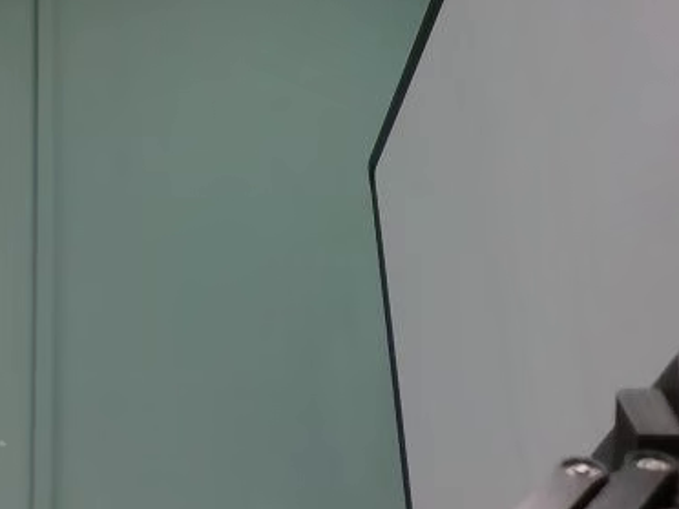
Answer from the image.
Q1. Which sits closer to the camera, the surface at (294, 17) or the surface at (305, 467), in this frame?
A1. Looks like the surface at (305, 467).

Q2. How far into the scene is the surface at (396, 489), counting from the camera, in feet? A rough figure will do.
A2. Its depth is about 5 ft.

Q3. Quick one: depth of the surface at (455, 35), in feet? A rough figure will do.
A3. Around 2 ft.

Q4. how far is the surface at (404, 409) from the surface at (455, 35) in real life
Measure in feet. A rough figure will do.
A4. Approximately 1 ft.

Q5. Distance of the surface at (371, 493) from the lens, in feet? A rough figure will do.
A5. That's 5 ft.

